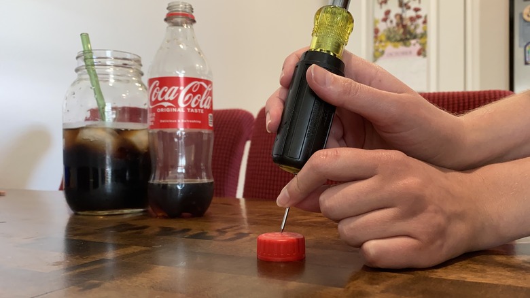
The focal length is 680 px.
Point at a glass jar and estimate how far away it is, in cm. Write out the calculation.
Position in the image: (106, 137)
Edge pixels: (104, 214), (109, 50)
Apparent size = sqrt((109 - 104)**2 + (214 - 50)**2) = 164 px
Actual size ~ 15.7 cm
Depth = focal length * actual size / apparent size = 680 * 15.7 / 164 = 65.1 cm
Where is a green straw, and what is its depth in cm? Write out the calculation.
Position in the image: (93, 74)
Edge pixels: (83, 33), (104, 120)
Apparent size = sqrt((104 - 83)**2 + (120 - 33)**2) = 89 px
Actual size ~ 8.6 cm
Depth = focal length * actual size / apparent size = 680 * 8.6 / 89 = 65.7 cm
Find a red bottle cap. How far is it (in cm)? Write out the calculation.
Position in the image: (281, 247)
Edge pixels: (257, 247), (305, 247)
Apparent size = 305 - 257 = 48 px
Actual size ~ 3.2 cm
Depth = focal length * actual size / apparent size = 680 * 3.2 / 48 = 45.3 cm
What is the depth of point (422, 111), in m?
0.46
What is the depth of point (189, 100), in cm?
60.7
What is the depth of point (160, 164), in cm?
66.6
